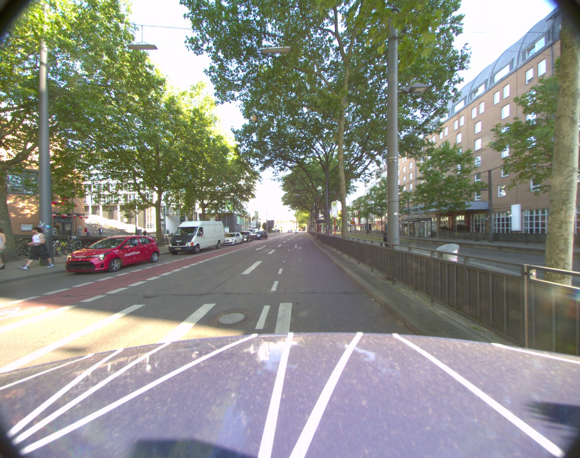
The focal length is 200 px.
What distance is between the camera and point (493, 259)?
1050 cm

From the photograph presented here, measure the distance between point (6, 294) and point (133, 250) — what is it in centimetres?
373

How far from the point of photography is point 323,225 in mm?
27058

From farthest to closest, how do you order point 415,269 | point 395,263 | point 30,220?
1. point 30,220
2. point 395,263
3. point 415,269

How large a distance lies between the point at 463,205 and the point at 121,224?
245 feet

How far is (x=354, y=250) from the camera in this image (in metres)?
8.13

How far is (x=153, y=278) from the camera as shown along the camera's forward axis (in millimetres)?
7613

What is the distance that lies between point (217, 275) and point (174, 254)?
8891 mm

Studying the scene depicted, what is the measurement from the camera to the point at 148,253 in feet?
34.0

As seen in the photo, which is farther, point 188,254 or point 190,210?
point 190,210

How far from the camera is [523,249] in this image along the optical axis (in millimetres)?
12263

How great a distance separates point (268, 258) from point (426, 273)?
9.38m

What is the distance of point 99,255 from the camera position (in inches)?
315

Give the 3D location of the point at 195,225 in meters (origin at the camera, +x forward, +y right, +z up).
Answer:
(15.42, -7.23, 0.41)

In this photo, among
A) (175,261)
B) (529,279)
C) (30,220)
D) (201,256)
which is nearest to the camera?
(529,279)

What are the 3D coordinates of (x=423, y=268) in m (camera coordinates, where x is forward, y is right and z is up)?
(3.60, 2.35, -0.65)

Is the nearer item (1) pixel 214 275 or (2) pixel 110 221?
(1) pixel 214 275

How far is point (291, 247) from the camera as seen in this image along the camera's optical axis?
741 inches

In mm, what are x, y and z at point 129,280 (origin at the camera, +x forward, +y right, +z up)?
(7407, -5868, -1789)

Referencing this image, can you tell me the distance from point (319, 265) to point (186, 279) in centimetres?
545

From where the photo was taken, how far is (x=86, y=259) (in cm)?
777

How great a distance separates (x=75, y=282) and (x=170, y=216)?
224ft

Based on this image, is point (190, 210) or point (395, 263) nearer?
point (395, 263)
